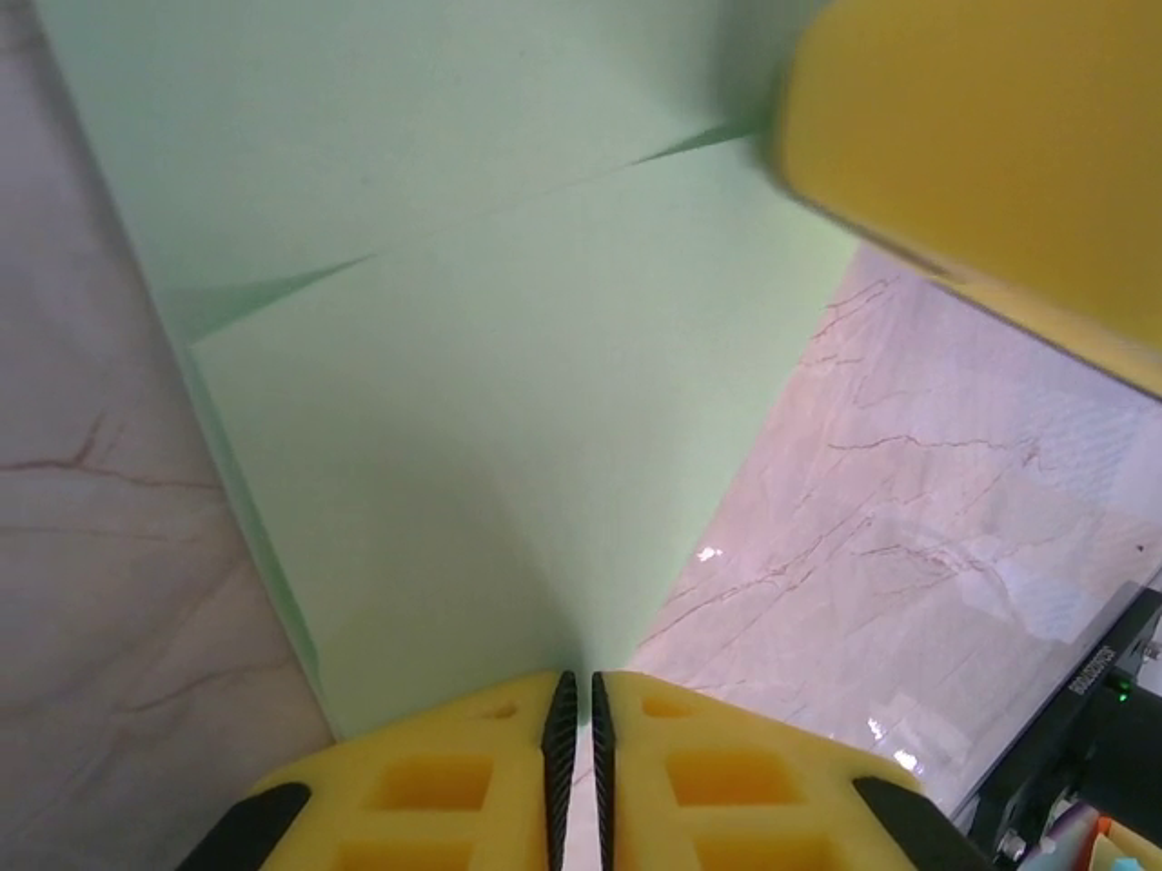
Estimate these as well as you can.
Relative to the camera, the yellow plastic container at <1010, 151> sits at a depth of 5.0 centimetres.
